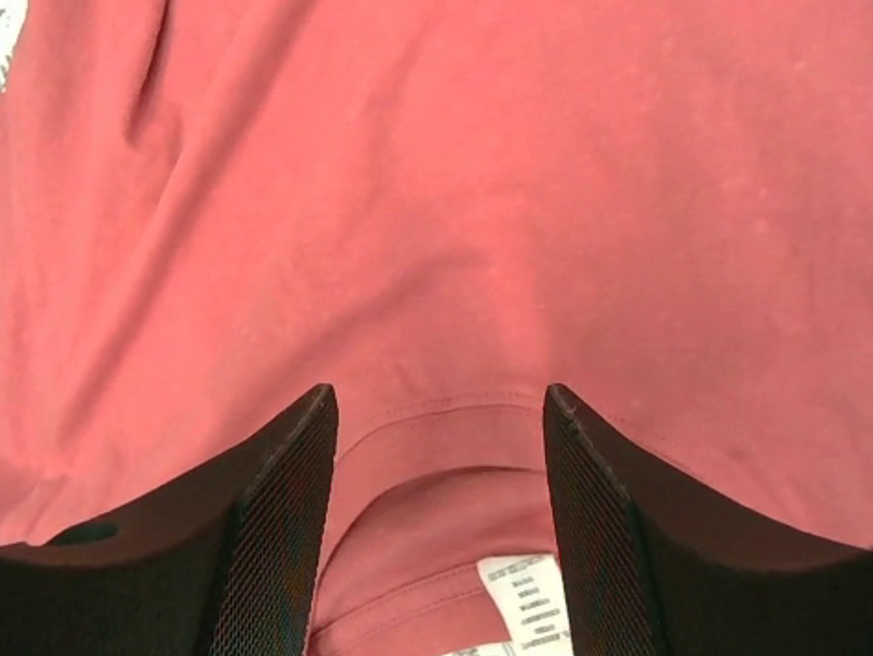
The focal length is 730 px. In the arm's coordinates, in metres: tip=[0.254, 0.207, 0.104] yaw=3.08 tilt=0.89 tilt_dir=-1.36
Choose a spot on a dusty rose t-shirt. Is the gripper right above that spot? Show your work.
Dusty rose t-shirt: at (441, 139)
Going straight down, the gripper lands at: (532, 360)
Offset right in the image ≈ -0.030 m
Offset up in the image ≈ 0.073 m
Image right, in the arm's axes = (cos(yaw), sin(yaw)) = (cos(3.08), sin(3.08)) = (-0.998, 0.062)
Image up, in the arm's axes = (-sin(yaw), cos(yaw)) = (-0.062, -0.998)
Move = offset right × image right + offset up × image up = -0.030 × (-0.998, 0.062) + 0.073 × (-0.062, -0.998) = (0.025, -0.075) m
Target = tip + move = (0.254, 0.207) + (0.025, -0.075) = (0.279, 0.132) m
Length of the move = √(0.025² + (-0.075)²) = 0.079 m
Lined up (within 0.02 m)? 0.079 ≥ 0.02, so no
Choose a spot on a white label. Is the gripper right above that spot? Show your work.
White label: at (523, 585)
Going straight down, the gripper lands at: (532, 360)
Offset right in the image ≈ -0.001 m
Offset up in the image ≈ -0.073 m
Image right, in the arm's axes = (cos(yaw), sin(yaw)) = (cos(3.08), sin(3.08)) = (-0.998, 0.062)
Image up, in the arm's axes = (-sin(yaw), cos(yaw)) = (-0.062, -0.998)
Move = offset right × image right + offset up × image up = -0.001 × (-0.998, 0.062) + (-0.073) × (-0.062, -0.998) = (0.006, 0.073) m
Target = tip + move = (0.254, 0.207) + (0.006, 0.073) = (0.260, 0.280) m
Length of the move = √(0.006² + 0.073²) = 0.073 m
Lined up (within 0.02 m)? 0.073 ≥ 0.02, so no
